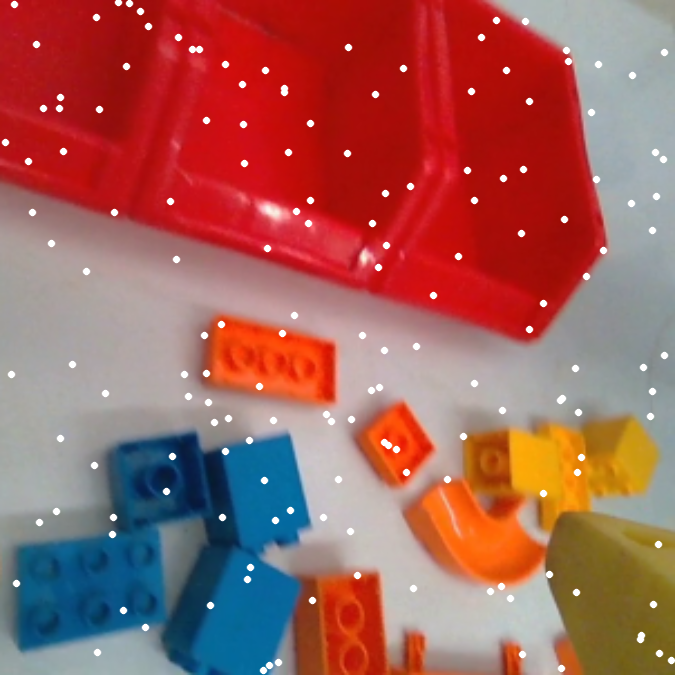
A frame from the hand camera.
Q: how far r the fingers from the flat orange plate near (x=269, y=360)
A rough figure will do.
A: around 17 centimeters
